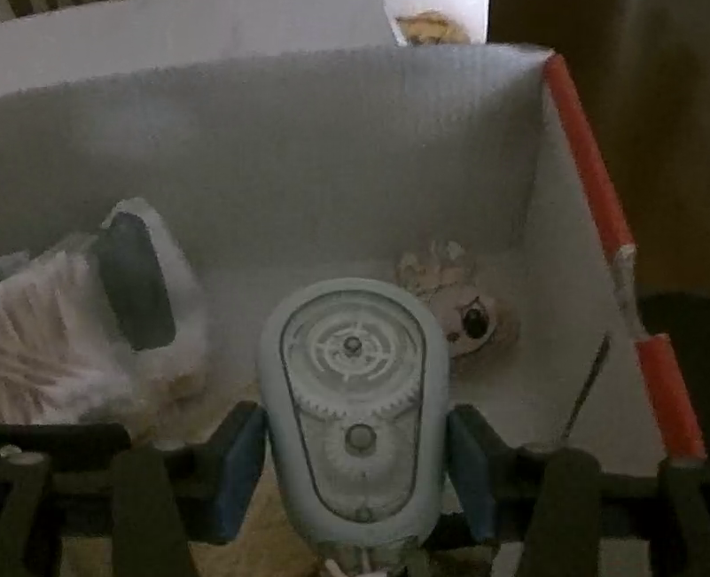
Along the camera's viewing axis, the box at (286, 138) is 0.250 meters out.
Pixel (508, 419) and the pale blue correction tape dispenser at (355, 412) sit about 0.125 meters from each other.
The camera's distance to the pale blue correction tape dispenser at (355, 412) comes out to 0.147 meters.
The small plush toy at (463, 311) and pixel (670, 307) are 0.495 meters apart.
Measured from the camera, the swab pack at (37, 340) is 0.194 meters away.
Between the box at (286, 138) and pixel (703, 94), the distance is 1.765 meters.
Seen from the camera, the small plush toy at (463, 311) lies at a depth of 0.254 meters.
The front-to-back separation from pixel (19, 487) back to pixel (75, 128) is 0.158 meters.
